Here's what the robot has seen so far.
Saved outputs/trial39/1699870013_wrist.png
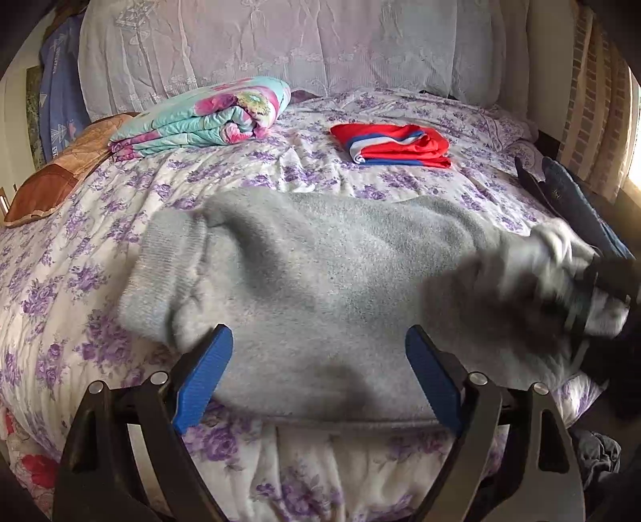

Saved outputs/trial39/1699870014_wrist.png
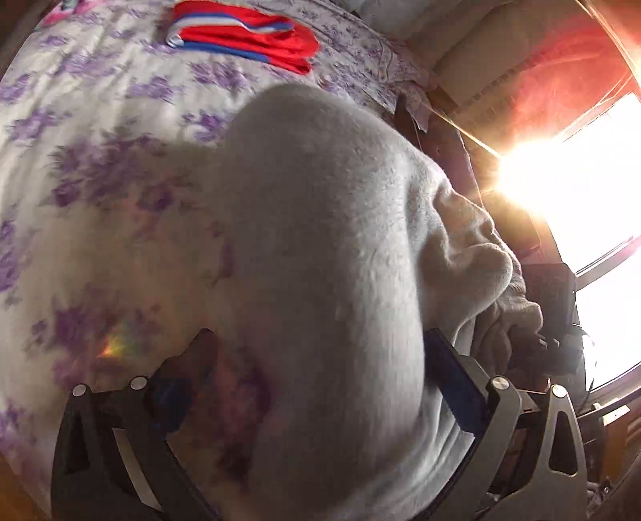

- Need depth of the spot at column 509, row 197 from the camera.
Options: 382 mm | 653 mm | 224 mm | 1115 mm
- 653 mm
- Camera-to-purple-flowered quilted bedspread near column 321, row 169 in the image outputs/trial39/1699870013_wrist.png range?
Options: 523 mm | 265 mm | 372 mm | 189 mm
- 372 mm
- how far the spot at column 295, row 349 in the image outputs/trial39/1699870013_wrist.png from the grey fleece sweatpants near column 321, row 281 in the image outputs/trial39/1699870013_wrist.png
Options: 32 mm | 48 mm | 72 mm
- 48 mm
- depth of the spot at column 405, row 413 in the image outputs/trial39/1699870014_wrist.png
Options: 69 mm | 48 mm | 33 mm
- 69 mm
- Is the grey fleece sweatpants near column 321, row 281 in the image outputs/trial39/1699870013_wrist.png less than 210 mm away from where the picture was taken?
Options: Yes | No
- Yes
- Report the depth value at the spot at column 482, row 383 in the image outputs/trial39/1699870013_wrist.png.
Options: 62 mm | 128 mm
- 62 mm
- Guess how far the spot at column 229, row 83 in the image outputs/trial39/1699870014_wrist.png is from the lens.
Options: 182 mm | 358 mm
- 182 mm
